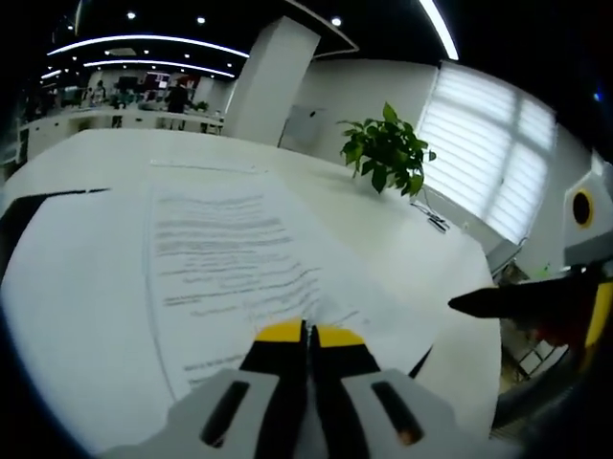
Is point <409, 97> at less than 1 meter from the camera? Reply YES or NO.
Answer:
NO
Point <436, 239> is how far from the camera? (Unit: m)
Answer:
About 0.532 meters
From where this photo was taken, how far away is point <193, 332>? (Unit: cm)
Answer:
About 8.5 centimeters
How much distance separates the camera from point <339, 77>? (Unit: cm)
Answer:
About 272.7 centimeters
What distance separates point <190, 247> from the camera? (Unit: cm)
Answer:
About 14.0 centimeters
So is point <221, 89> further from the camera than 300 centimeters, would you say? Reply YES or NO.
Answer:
YES
